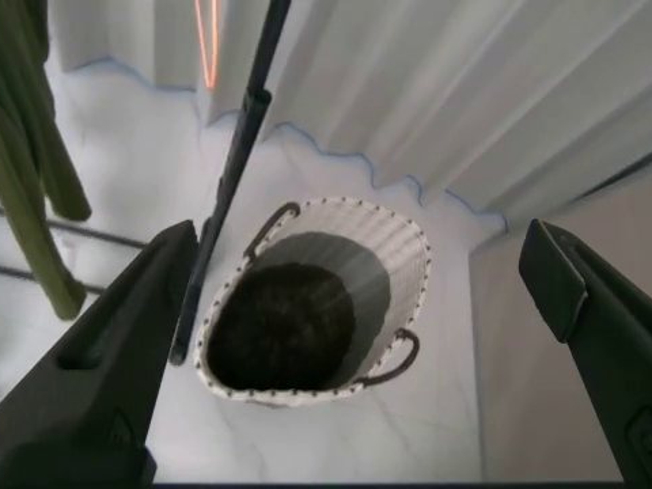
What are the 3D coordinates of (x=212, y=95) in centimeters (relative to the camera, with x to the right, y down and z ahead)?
(-32.9, -43.1, 127.4)

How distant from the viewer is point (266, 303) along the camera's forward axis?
118.7 centimetres

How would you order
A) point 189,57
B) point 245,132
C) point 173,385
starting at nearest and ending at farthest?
point 245,132, point 173,385, point 189,57

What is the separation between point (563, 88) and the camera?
1106mm

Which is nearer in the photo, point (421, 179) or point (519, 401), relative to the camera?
point (519, 401)

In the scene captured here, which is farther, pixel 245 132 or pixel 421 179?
pixel 421 179

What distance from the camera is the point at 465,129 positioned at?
4.218ft

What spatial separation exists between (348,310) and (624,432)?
1040 millimetres

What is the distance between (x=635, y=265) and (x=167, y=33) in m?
1.348

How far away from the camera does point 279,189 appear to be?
1381 millimetres

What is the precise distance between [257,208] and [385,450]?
0.775 m

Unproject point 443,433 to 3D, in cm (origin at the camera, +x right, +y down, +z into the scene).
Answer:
(34.2, 55.4, 128.1)

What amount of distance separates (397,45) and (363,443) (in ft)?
3.421

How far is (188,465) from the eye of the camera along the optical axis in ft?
3.310

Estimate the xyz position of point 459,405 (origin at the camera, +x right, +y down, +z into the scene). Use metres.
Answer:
(0.408, 0.492, 1.342)

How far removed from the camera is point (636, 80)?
1.057 metres

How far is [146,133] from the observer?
1.296m

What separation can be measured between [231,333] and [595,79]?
43.39 inches

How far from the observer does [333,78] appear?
4.069 feet

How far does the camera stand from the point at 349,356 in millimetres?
1057

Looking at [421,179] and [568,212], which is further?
[421,179]

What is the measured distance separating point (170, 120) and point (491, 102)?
934 millimetres

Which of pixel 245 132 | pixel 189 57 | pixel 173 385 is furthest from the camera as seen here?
pixel 189 57
